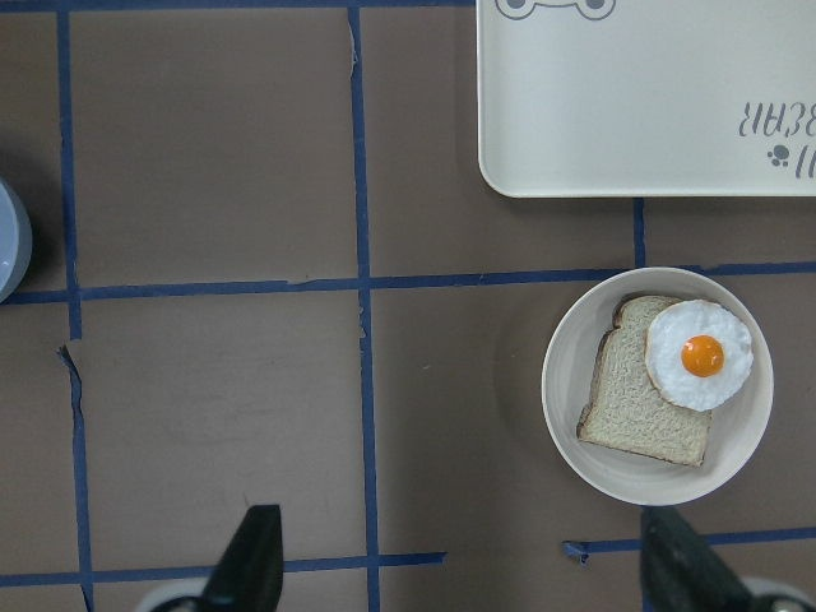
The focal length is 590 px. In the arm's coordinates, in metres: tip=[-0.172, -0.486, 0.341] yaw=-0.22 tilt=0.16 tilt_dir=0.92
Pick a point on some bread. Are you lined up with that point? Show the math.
Bread: pixel (627, 417)
Spot straight below the gripper: (404, 387)
Offset right in the image ≈ 0.184 m
Offset up in the image ≈ -0.027 m
Image right, in the arm's axes = (cos(yaw), sin(yaw)) = (cos(-0.22), sin(-0.22)) = (0.976, -0.218)
Image up, in the arm's axes = (-sin(yaw), cos(yaw)) = (0.218, 0.976)
Move = offset right × image right + offset up × image up = 0.184 × (0.976, -0.218) + (-0.027) × (0.218, 0.976) = (0.174, -0.066) m
Target = tip + move = (-0.172, -0.486) + (0.174, -0.066) = (0.002, -0.552) m
Length of the move = √(0.174² + (-0.066)²) = 0.186 m
Lined up (within 0.02 m)? 0.186 ≥ 0.02, so no
